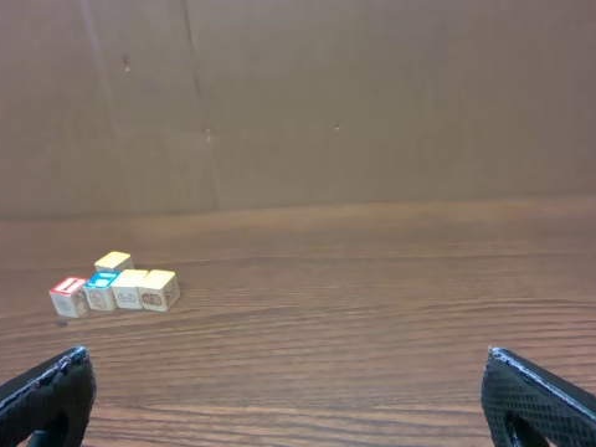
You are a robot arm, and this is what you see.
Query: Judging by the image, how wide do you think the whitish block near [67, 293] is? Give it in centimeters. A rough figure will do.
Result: Roughly 4 cm.
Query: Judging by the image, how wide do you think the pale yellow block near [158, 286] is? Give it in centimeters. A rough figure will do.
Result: Roughly 4 cm.
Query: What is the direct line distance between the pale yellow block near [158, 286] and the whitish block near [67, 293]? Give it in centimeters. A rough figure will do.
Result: Roughly 9 cm.
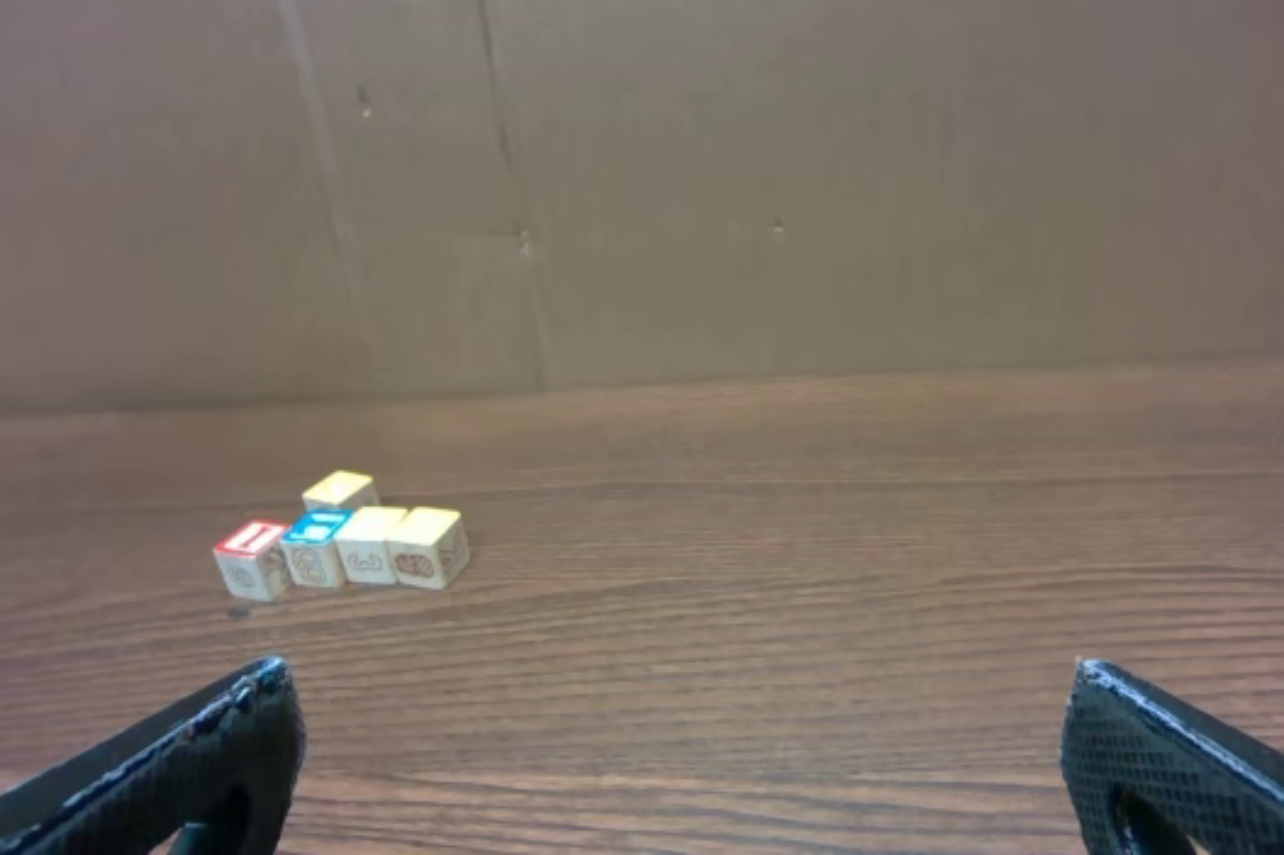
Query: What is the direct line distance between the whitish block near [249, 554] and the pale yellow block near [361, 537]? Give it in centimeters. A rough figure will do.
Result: Roughly 6 cm.
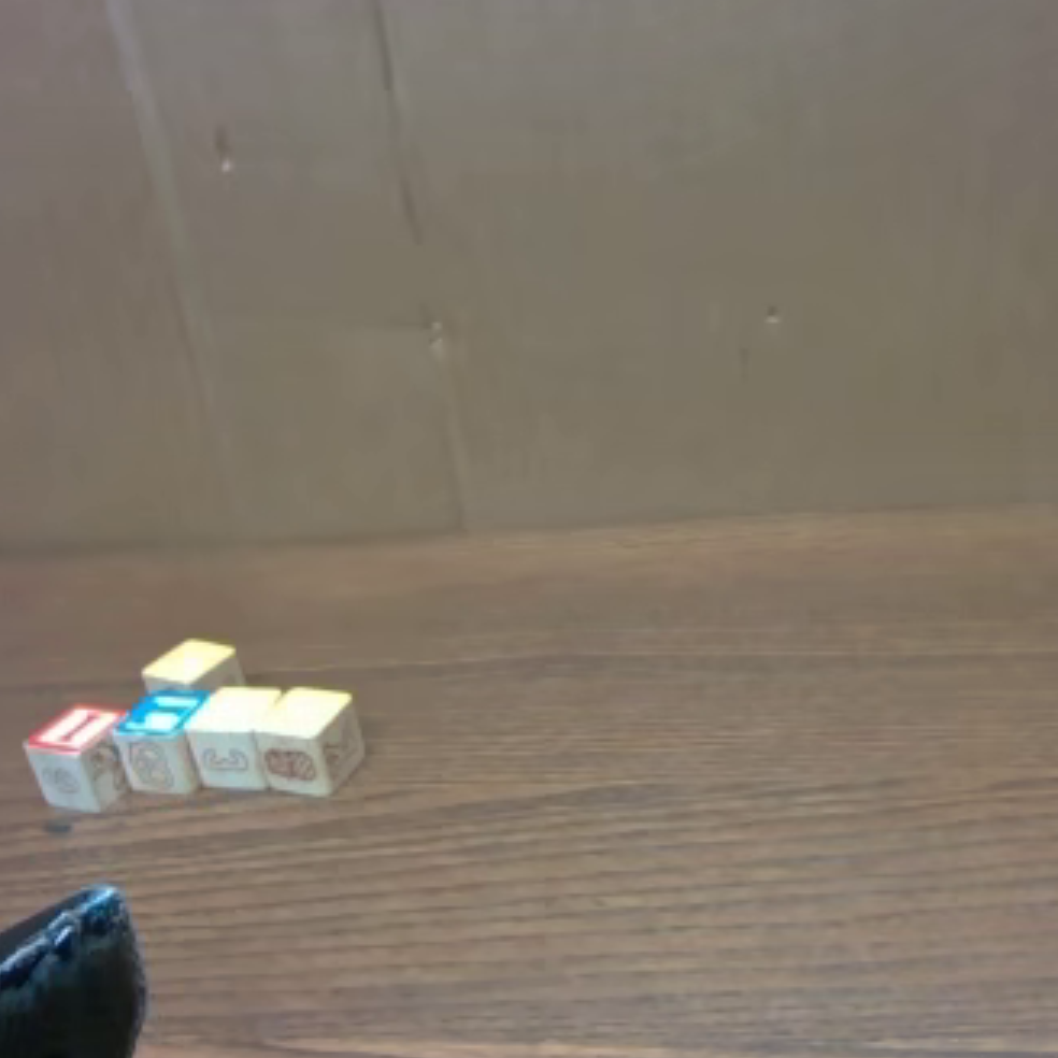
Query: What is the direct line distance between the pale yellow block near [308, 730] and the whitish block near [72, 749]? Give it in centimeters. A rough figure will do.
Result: Roughly 9 cm.
